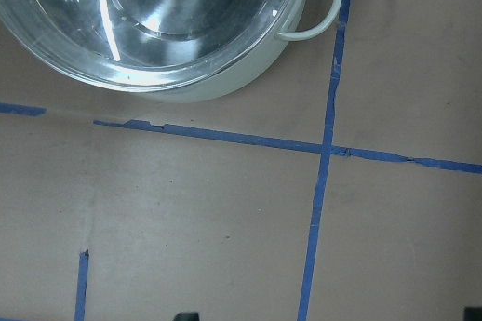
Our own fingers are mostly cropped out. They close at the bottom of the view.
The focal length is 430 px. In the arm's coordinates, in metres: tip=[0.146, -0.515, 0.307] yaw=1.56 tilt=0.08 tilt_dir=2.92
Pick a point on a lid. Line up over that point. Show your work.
Lid: at (124, 14)
Where the gripper would land: (304, 206)
Gap right in the picture: about -0.166 m
Gap up in the picture: about 0.190 m
Picture right, in the arm's axes = (cos(yaw), sin(yaw)) = (cos(1.56), sin(1.56)) = (0.011, 1.000)
Picture up, in the arm's axes = (-sin(yaw), cos(yaw)) = (-1.000, 0.011)
Move = gap right * picture right + gap up * picture up = -0.166 * (0.011, 1.000) + 0.190 * (-1.000, 0.011) = (-0.192, -0.164) m
New position = tip + move = (0.146, -0.515) + (-0.192, -0.164) = (-0.046, -0.679) m
Distance to move = sqrt((-0.192)^2 + (-0.164)^2) = 0.253 m
Lined up before moving (within 0.02 m)? 0.253 >= 0.02, so no
